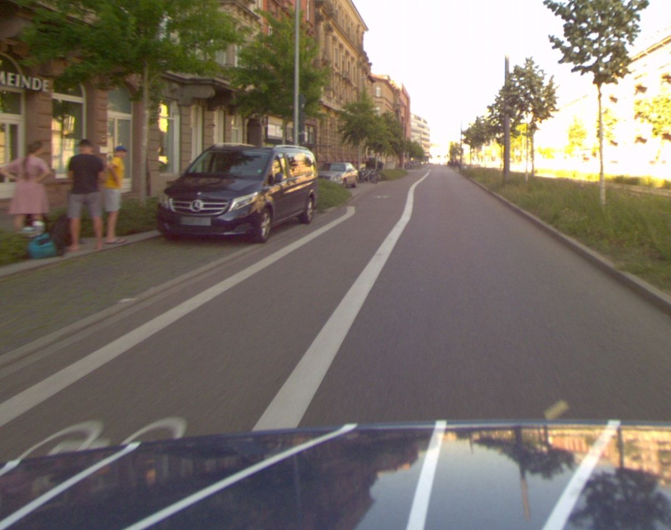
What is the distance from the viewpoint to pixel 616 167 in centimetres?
3678

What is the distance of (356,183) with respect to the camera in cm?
2893

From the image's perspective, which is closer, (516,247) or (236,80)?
(516,247)

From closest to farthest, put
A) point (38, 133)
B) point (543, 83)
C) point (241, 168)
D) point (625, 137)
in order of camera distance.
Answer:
point (241, 168)
point (38, 133)
point (543, 83)
point (625, 137)

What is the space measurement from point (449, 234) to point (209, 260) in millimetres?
4868

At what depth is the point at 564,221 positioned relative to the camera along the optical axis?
10305 mm

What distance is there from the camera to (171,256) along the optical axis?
386 inches

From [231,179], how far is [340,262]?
3.09 m

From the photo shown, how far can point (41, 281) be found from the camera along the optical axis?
8.00 m

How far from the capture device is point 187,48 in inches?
452

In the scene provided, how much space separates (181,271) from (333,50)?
44.8 meters

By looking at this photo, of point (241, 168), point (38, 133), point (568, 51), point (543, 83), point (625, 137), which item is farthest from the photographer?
point (625, 137)

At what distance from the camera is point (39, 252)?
8.36 meters

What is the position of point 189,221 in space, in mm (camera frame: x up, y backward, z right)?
(814, -9643, -2405)

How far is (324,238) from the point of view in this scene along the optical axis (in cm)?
1170

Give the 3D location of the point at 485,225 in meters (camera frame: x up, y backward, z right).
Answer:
(0.89, -12.02, 3.67)

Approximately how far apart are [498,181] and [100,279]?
20.9m

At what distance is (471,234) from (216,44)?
22.8 feet

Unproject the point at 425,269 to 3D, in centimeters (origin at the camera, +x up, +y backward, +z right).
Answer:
(-8, -791, 143)

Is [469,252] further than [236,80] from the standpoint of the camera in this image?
No

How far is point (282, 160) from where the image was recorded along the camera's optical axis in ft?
37.2

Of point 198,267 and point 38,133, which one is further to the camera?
point 38,133

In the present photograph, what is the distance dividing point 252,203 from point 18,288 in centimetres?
354
